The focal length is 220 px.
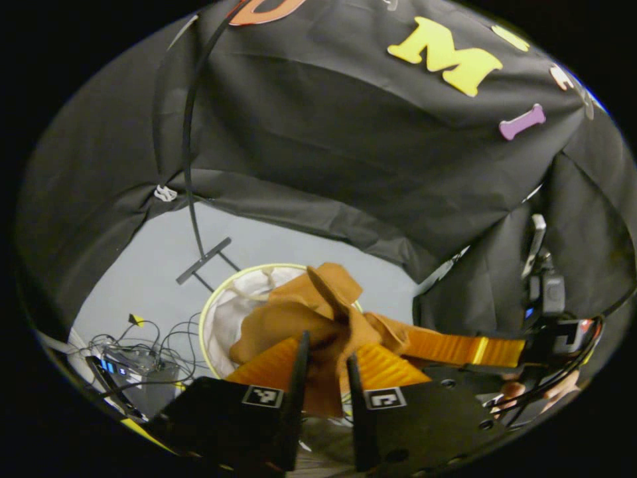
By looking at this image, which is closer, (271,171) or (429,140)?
(429,140)

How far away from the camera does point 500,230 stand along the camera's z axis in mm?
682

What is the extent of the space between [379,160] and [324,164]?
0.656 feet

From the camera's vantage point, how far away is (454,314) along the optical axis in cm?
77.2

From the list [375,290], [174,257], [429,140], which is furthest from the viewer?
[375,290]

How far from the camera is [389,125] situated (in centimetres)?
53.6

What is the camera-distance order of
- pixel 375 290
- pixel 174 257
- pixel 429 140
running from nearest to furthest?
pixel 429 140
pixel 174 257
pixel 375 290

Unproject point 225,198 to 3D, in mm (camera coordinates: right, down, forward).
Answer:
(-433, -209, 889)

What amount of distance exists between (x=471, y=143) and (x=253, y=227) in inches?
38.46

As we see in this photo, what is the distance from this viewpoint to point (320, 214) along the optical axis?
943 mm

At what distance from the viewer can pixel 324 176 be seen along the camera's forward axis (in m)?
0.783

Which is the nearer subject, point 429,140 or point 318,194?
point 429,140

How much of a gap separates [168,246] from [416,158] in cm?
104.7

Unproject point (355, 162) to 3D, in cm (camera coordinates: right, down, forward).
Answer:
(12.8, -31.2, 69.7)

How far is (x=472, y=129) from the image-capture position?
46.0 cm

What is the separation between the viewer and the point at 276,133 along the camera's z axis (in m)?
0.627

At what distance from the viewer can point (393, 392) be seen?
0.199ft

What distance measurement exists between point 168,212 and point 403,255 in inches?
48.19

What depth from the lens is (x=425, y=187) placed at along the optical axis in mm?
734

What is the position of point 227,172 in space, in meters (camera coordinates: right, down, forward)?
(-0.405, -0.331, 0.821)

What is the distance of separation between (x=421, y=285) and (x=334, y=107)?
110.9 centimetres

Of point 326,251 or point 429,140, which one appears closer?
point 429,140

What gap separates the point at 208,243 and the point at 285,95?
0.706 metres
